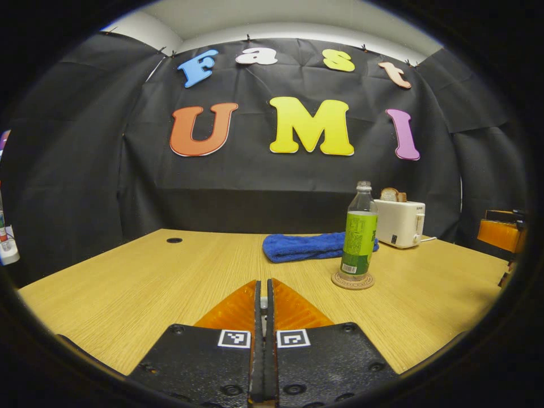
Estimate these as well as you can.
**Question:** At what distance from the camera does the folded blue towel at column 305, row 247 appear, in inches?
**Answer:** ~17 inches

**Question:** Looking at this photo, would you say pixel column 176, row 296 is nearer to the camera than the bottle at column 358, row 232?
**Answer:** yes

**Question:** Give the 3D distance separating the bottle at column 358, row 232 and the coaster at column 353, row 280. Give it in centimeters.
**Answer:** ~11 centimeters

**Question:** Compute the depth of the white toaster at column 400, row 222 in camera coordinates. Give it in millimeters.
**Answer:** ~428 millimeters

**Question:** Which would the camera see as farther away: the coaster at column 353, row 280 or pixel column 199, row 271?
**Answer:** pixel column 199, row 271

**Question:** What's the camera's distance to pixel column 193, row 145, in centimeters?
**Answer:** ~66 centimeters

